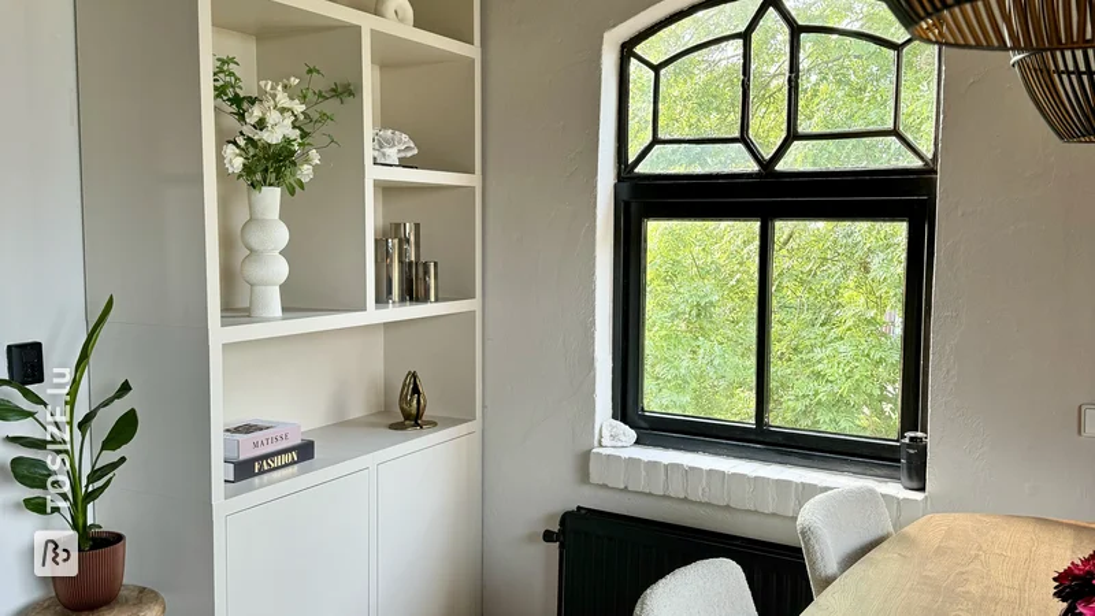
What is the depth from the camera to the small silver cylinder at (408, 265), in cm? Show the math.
Opposite edges: (405, 222), (405, 301)
Actual span parallel to the image plane ≈ 25.7 cm
Apparent span = 301 − 222 = 79 px
Focal length ≈ 970 px
Depth = focal length × actual span / apparent span = 970 × 25.7 / 79 = 315.6 cm
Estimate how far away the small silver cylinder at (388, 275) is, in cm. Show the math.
Opposite edges: (389, 237), (390, 304)
Actual span parallel to the image plane ≈ 21.0 cm
Apparent span = √((390 − 389)² + (304 − 237)²) = 67 px
Depth = focal length × actual span / apparent span = 970 × 21.0 / 67 = 304.0 cm
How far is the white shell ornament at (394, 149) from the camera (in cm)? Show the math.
Opposite edges: (371, 147), (417, 147)
Actual span parallel to the image plane ≈ 13.8 cm
Apparent span = 417 − 371 = 46 px
Depth = focal length × actual span / apparent span = 970 × 13.8 / 46 = 291.0 cm
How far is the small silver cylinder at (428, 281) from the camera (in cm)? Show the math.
Opposite edges: (426, 260), (427, 302)
Actual span parallel to the image plane ≈ 13.5 cm
Apparent span = √((427 − 426)² + (302 − 260)²) = 42 px
Depth = focal length × actual span / apparent span = 970 × 13.5 / 42 = 311.8 cm
